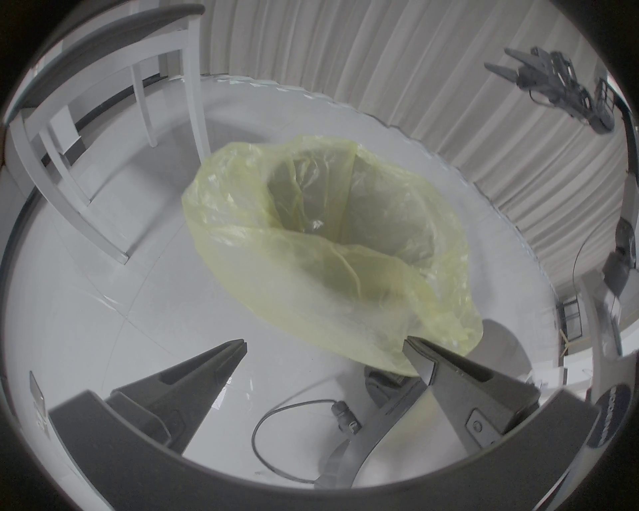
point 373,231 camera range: 25cm
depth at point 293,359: 30cm
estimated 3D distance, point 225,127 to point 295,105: 48cm
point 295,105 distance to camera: 79cm
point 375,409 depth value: 29cm
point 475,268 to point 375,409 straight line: 70cm
